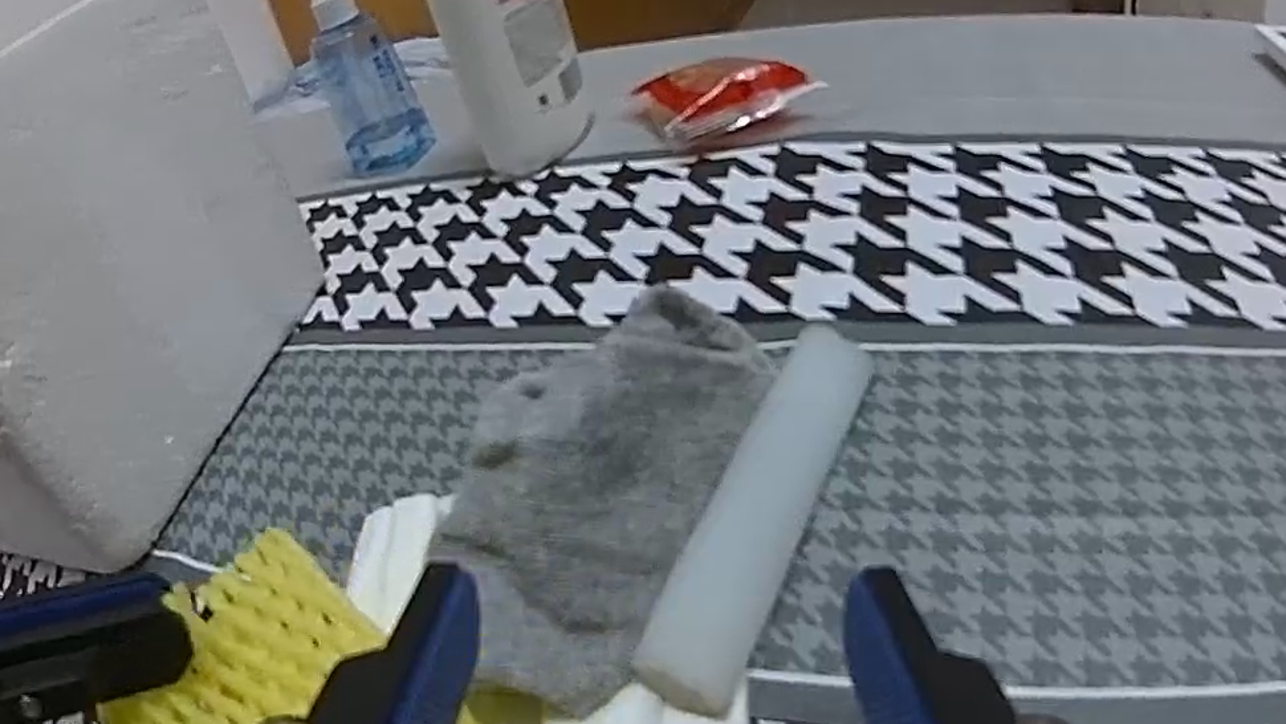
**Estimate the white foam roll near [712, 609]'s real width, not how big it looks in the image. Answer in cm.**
Approximately 2.2 cm.

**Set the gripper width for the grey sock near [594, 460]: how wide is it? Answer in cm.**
5.0 cm, roughly.

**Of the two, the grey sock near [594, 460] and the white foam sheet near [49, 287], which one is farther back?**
The white foam sheet is farther.

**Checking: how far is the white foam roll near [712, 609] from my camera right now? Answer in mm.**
The camera is 162 mm from the white foam roll near [712, 609].

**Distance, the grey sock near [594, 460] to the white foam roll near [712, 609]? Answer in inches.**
Approximately 1.5 in.

